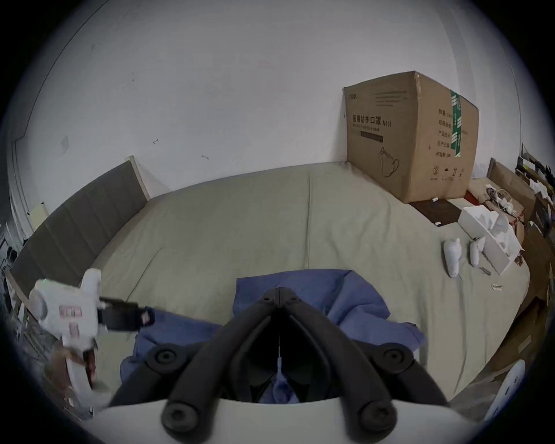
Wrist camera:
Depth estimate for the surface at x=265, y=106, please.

I'd estimate 79.6cm.

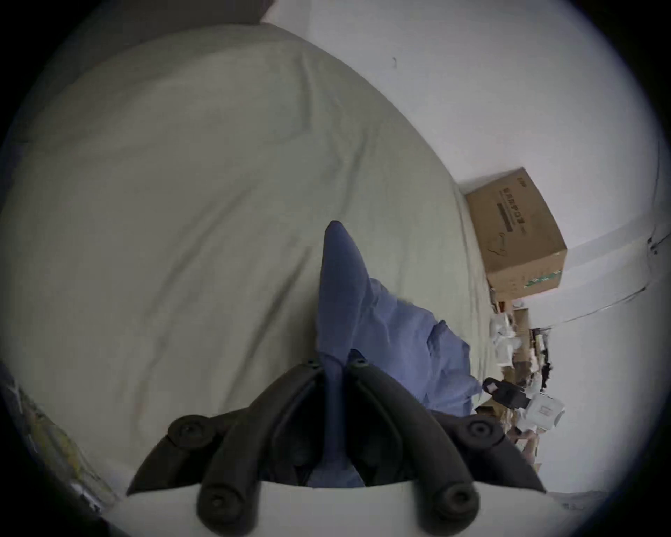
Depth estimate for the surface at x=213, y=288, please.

I'd estimate 12.6cm.

